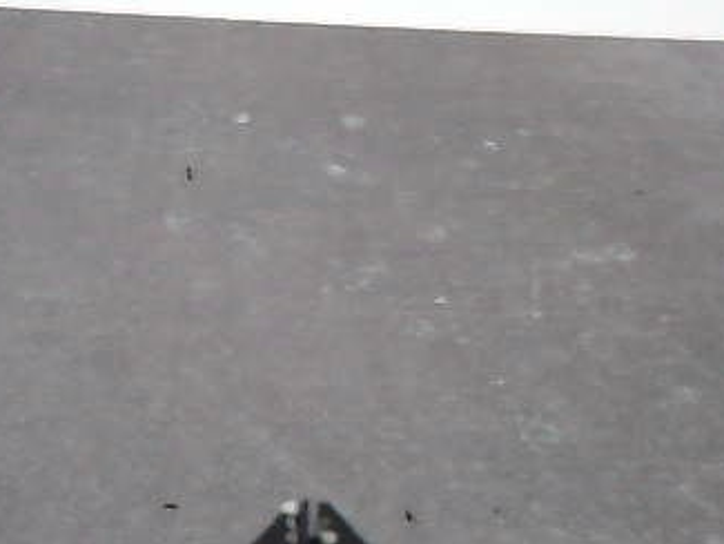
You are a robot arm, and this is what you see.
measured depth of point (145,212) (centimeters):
47.4
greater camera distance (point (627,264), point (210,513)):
point (627,264)
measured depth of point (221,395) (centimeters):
35.4
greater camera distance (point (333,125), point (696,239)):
point (333,125)
